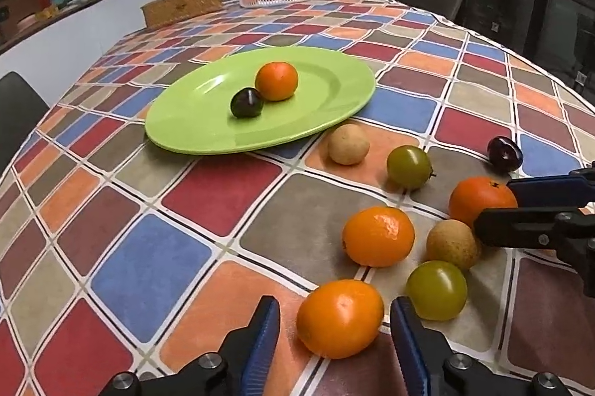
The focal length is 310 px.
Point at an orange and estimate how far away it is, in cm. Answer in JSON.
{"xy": [339, 318], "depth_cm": 11.0}
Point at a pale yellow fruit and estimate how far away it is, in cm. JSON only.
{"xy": [450, 241], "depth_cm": 13.9}
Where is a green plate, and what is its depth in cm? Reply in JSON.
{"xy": [189, 118], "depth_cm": 24.6}
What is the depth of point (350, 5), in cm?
62.3
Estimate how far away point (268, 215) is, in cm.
17.8
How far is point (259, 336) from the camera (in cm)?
9.3
